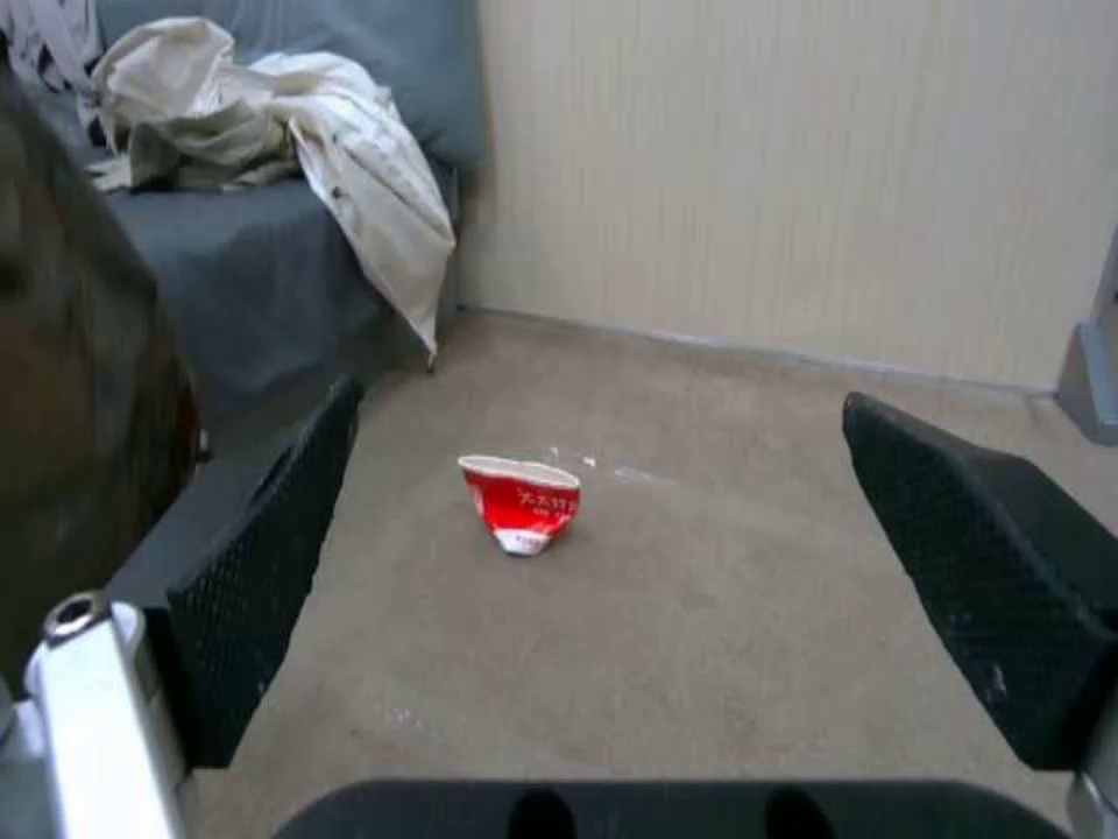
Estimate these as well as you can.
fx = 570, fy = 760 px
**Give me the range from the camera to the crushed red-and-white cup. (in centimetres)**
Close to 70cm.

